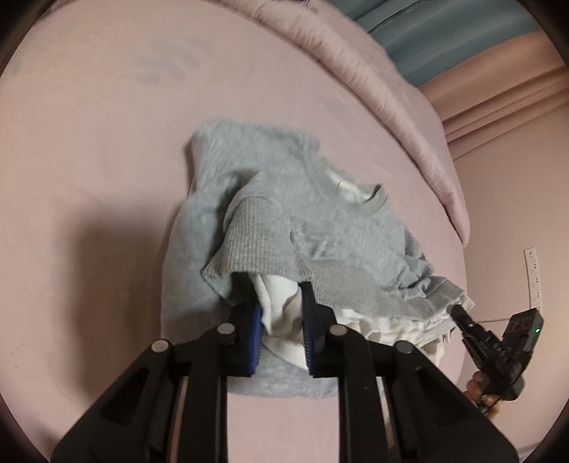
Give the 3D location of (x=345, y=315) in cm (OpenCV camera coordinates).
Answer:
(4.9, 6.6, 16.3)

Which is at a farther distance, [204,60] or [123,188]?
[204,60]

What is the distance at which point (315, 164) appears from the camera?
0.229 meters

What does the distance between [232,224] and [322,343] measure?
0.087 metres

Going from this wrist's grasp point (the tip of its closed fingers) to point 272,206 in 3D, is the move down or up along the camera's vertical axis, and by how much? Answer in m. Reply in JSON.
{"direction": "up", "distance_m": 0.053}

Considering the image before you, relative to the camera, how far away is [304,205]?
216 millimetres

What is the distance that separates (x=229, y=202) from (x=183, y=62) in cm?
19.1

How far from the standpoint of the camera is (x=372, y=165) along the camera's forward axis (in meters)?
0.352

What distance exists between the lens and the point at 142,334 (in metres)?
0.107

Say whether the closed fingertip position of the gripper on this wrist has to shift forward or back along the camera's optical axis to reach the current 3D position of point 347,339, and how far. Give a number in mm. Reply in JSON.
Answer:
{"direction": "back", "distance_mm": 61}

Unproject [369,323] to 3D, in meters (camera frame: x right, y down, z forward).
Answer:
(0.074, 0.079, 0.171)

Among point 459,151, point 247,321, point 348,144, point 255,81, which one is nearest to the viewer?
point 247,321

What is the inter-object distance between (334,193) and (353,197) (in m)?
0.040

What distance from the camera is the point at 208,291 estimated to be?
124 mm

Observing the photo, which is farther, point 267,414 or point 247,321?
point 267,414

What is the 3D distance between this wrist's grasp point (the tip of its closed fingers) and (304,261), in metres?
0.050

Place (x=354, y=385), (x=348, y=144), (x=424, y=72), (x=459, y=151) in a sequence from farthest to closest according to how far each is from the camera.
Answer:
1. (x=459, y=151)
2. (x=424, y=72)
3. (x=348, y=144)
4. (x=354, y=385)

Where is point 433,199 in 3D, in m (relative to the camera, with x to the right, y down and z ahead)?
(0.478, -0.108, 0.583)

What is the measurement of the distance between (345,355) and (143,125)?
0.204 metres

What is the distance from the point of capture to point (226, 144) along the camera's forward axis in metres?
0.173

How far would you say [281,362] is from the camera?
0.125 meters

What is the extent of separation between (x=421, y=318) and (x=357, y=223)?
0.140m

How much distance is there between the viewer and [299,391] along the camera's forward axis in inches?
5.37

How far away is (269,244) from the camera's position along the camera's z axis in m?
0.119

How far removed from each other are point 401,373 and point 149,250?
151 millimetres

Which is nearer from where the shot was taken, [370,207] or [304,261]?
[304,261]

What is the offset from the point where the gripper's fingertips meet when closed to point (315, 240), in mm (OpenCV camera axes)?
(28, -29, 68)
